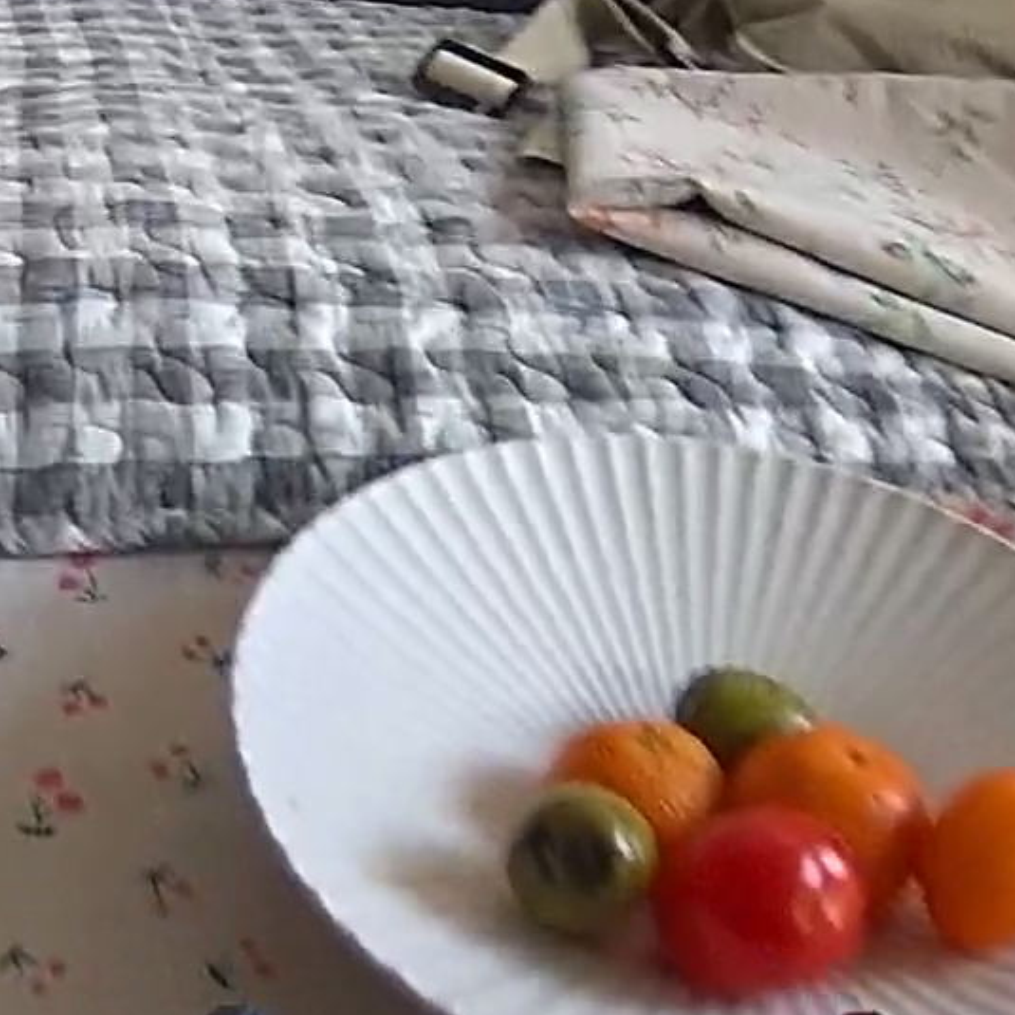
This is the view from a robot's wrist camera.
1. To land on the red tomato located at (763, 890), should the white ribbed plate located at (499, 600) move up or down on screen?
down
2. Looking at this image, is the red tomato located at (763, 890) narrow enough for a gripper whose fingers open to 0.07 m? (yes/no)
yes
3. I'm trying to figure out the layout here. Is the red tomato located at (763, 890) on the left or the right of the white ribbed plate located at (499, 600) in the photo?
right
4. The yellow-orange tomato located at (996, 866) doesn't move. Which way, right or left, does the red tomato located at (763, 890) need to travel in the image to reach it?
right
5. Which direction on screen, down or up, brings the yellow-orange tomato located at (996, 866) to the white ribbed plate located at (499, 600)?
up
